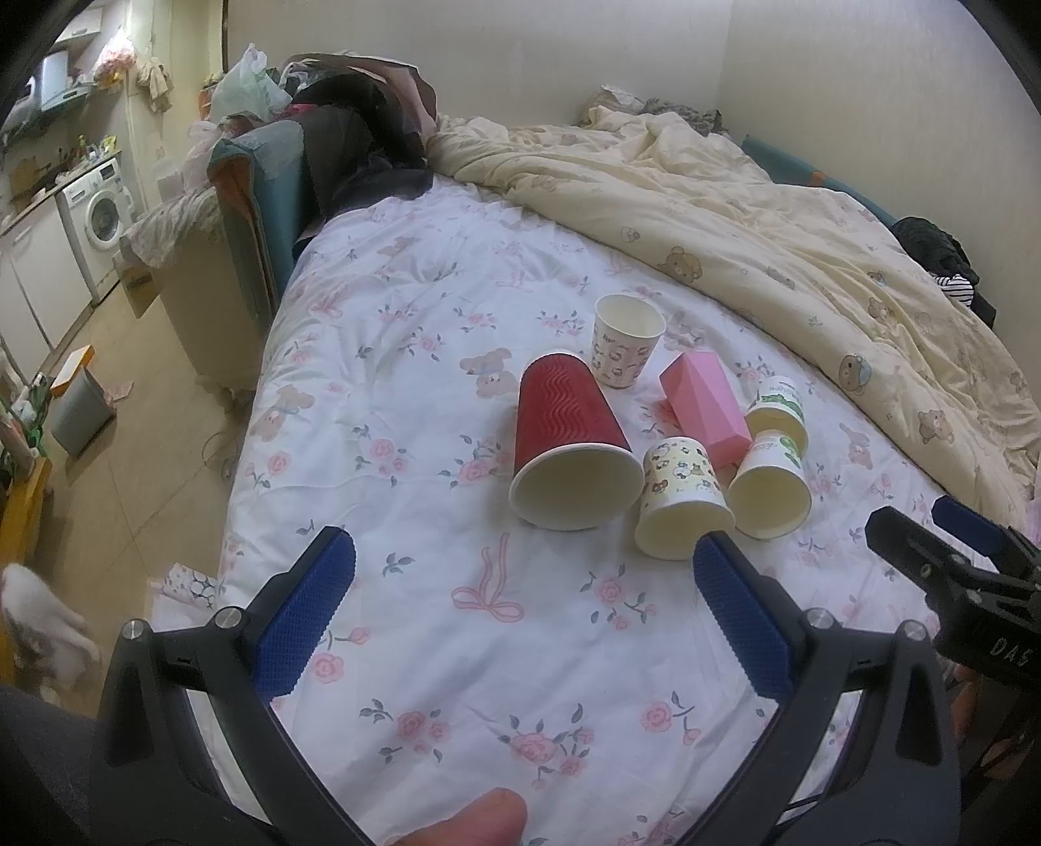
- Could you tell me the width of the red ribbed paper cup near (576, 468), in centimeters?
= 7.3
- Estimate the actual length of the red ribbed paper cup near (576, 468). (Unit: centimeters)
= 12.4
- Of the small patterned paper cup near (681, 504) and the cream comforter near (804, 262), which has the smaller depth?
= small patterned paper cup
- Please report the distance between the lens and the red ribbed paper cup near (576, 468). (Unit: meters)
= 0.239
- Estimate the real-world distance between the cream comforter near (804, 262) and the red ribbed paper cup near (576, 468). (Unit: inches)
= 25.1
